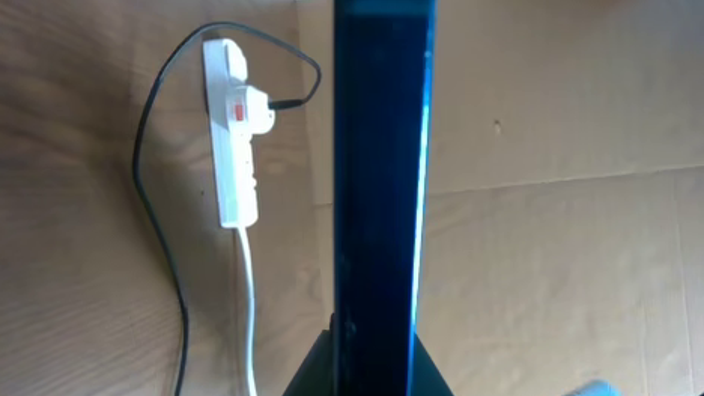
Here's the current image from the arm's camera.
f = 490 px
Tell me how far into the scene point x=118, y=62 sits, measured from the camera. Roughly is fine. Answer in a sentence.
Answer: The image puts point x=118, y=62 at a depth of 39 cm.
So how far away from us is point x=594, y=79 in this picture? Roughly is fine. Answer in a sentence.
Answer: From the look of it, point x=594, y=79 is 84 cm from the camera.
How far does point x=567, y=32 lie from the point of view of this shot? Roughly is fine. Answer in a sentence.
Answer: The distance from the camera to point x=567, y=32 is 84 cm.
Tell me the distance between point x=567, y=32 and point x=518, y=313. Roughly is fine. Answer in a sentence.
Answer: As the crow flies, point x=567, y=32 to point x=518, y=313 is 52 cm.
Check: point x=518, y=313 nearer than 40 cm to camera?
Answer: no
